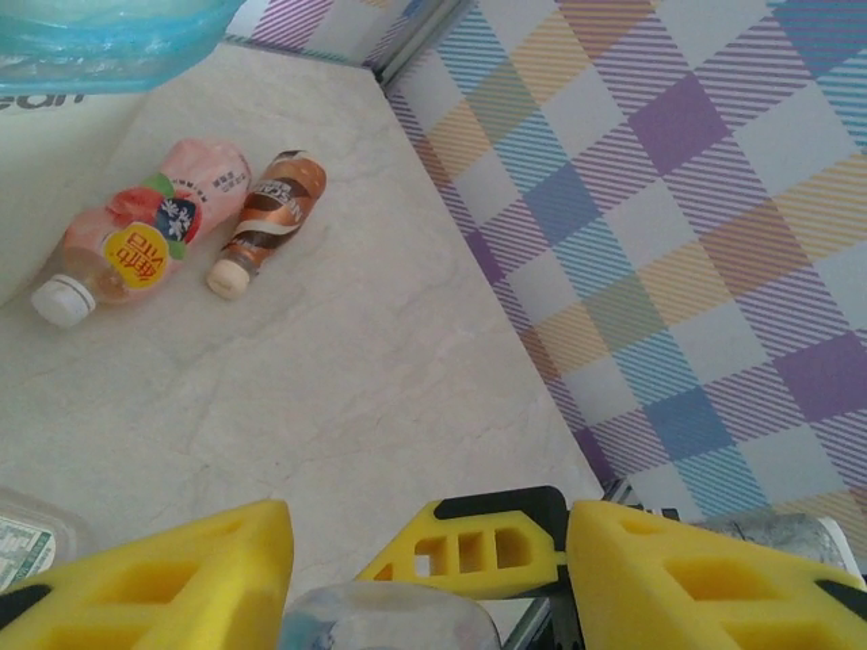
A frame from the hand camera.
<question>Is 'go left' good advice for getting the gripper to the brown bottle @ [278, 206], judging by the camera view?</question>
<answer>yes</answer>
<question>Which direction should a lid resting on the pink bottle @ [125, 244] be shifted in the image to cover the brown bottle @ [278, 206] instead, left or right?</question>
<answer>right</answer>
